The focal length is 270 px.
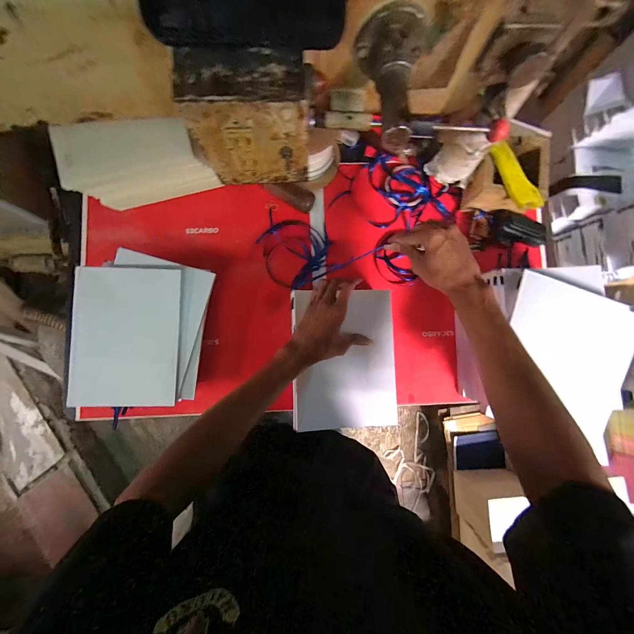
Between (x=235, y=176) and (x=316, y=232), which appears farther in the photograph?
(x=316, y=232)

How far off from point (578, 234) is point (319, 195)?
128.5cm

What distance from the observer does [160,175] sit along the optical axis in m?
0.52

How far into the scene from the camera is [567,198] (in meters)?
1.15

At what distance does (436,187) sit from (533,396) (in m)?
0.44

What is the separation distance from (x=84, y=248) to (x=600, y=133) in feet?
5.71

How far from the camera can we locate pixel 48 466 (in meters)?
1.11

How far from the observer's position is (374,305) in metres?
0.47

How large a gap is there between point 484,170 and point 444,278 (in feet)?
0.94

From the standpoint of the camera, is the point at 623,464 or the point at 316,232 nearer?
the point at 316,232

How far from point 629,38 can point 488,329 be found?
1.44 metres

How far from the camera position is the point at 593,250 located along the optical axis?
3.707 feet

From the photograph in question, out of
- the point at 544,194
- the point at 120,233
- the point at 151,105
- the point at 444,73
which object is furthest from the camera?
the point at 120,233

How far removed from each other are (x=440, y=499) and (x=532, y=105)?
1.82 m

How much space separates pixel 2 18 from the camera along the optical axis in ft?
0.84

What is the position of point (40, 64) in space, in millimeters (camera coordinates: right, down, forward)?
(-304, -278, 299)

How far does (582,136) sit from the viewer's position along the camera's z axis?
109.0cm

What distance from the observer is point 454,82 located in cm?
33.8

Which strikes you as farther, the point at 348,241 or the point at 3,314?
the point at 3,314

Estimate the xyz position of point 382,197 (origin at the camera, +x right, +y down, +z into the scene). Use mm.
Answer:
(135, -244, 555)

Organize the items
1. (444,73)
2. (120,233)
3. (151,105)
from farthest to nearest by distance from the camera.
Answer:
(120,233)
(151,105)
(444,73)

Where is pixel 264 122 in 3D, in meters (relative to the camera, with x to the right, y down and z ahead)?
(-0.052, -0.193, 0.270)

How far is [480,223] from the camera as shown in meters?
0.55
